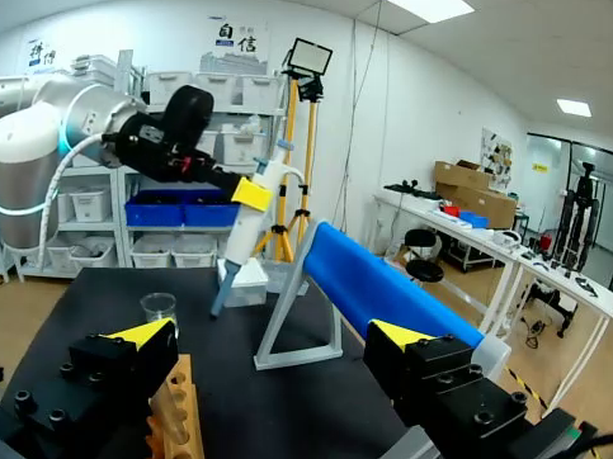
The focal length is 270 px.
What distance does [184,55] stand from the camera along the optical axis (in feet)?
5.83

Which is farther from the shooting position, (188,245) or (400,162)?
(400,162)

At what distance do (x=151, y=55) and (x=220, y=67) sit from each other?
646mm

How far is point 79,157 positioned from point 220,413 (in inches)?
77.45

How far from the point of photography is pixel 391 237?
9.103 ft

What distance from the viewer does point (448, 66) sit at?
2.75 m

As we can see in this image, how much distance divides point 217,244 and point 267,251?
41.8cm

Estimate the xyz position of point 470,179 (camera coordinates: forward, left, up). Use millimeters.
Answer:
(2923, -2112, 625)

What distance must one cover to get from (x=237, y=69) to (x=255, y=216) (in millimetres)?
2264

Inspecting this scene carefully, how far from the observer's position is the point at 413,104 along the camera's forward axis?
273.6 centimetres

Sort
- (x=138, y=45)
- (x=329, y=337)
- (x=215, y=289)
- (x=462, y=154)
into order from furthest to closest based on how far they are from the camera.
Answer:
(x=462, y=154)
(x=138, y=45)
(x=215, y=289)
(x=329, y=337)

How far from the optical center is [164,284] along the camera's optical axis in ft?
2.03

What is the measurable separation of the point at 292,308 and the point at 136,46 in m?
2.48

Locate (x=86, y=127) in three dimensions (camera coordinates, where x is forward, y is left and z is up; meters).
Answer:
(0.214, 0.248, 0.120)

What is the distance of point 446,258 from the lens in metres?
3.06

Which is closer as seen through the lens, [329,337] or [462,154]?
[329,337]

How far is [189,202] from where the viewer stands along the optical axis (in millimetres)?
1920

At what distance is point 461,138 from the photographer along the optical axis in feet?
10.37

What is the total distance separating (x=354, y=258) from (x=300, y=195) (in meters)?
2.28

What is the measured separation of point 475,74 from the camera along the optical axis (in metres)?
2.84

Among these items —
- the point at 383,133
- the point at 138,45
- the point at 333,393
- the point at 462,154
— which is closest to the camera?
the point at 333,393

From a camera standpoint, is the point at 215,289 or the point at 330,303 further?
the point at 215,289

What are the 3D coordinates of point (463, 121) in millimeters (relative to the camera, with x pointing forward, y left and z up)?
(3097, -2275, 1502)
